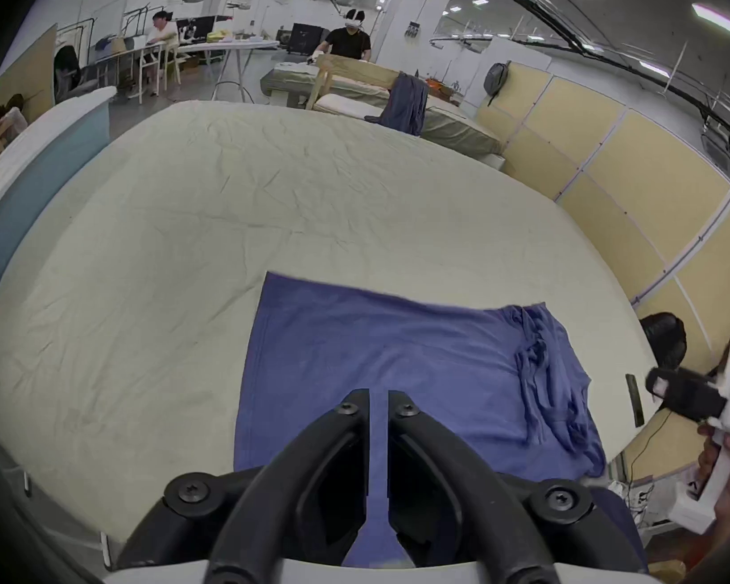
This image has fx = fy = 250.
Estimate the camera's range to the surface at (423, 273). Approx. 42.1 centimeters.
Tell me how far into the scene the surface at (292, 435) sits, measured from the camera. Approx. 22.7 centimeters.
How far off is the surface at (564, 363) from whoever took this picture? Approx. 37.9 centimeters.
How far off is the surface at (196, 176) from whoever took this picture? Approx. 40.8 centimeters.
Can you measure the surface at (292, 435) to the surface at (564, 363)? Approx. 48.3 centimeters.
